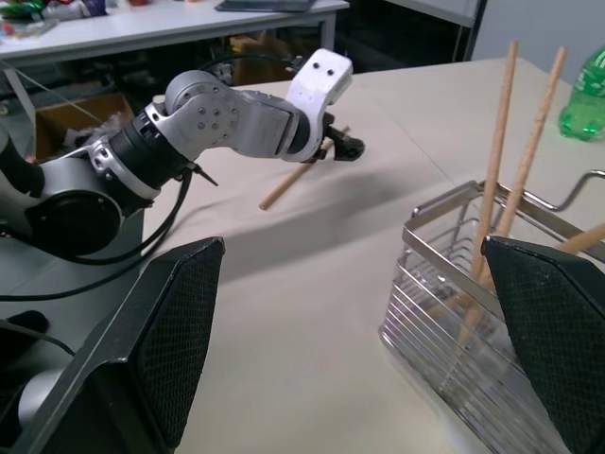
<question>Has the spot at (164, 268) got more than 20 cm of space between it and the camera? (yes/no)</question>
<answer>No</answer>
<question>Has the spot at (559, 141) got more than 90 cm of space between it and the camera? (yes/no)</question>
<answer>No</answer>
<question>Has the spot at (492, 393) got more than 40 cm of space between it and the camera? (yes/no)</question>
<answer>No</answer>
<question>Has the spot at (362, 353) got more than 58 cm of space between it and the camera? (yes/no)</question>
<answer>No</answer>
